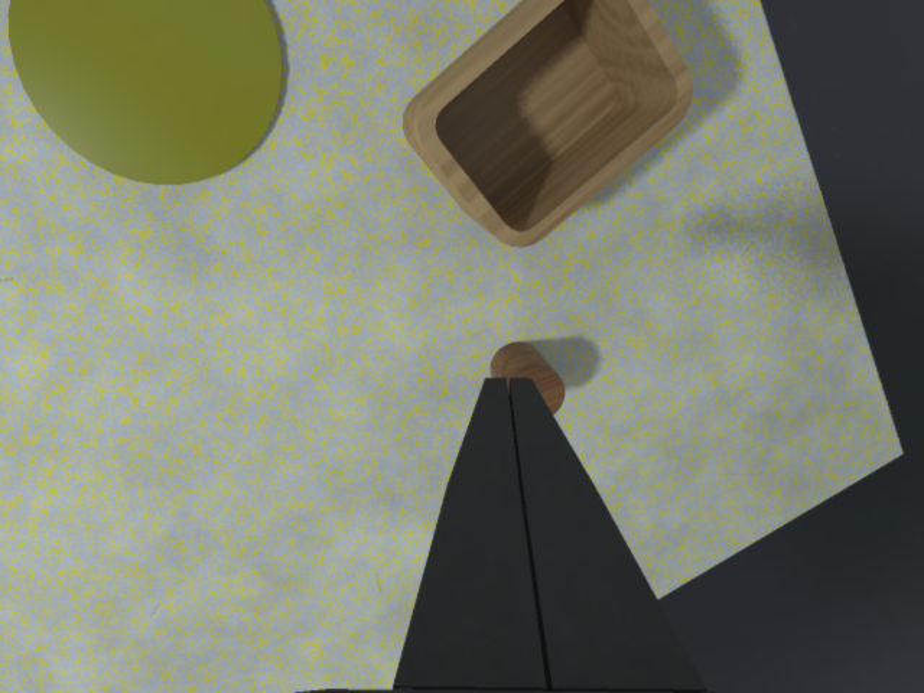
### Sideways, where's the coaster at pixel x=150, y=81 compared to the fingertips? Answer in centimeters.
14.3 centimetres to the left

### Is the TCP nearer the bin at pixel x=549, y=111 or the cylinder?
The cylinder

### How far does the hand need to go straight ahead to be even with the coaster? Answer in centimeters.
13.7 centimetres

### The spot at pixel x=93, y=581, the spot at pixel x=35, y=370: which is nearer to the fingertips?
The spot at pixel x=35, y=370

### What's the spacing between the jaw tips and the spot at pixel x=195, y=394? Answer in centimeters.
20.7 centimetres

